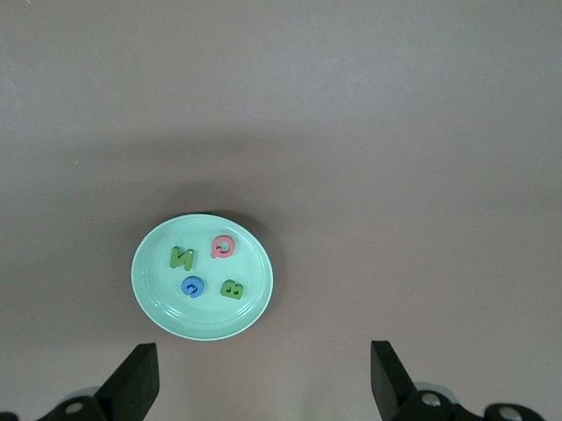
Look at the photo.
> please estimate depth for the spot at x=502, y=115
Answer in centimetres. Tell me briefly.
Close to 47.5cm.
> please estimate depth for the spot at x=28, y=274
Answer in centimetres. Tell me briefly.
Close to 52.8cm.
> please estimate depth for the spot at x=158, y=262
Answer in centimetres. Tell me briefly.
Close to 52.2cm.
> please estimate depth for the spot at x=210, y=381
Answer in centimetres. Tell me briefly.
Close to 58.8cm.
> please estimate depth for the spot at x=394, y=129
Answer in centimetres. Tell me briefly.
Close to 47.9cm.
